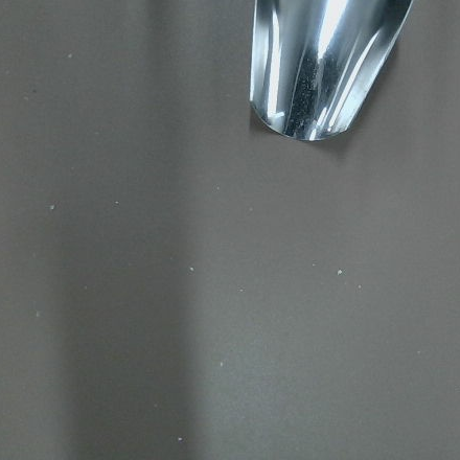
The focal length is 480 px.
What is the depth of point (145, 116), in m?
0.331
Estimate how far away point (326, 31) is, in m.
0.310
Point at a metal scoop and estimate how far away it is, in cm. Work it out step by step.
Position in the image: (331, 15)
Edges: (253, 42), (389, 51)
Size in the image = sqrt((389 - 253)^2 + (51 - 42)^2) = 136 px
Physical size: about 8.8 cm
Depth = focal length * physical size / size in the image = 480 * 8.8 / 136 = 31.1 cm
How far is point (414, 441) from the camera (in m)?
0.345
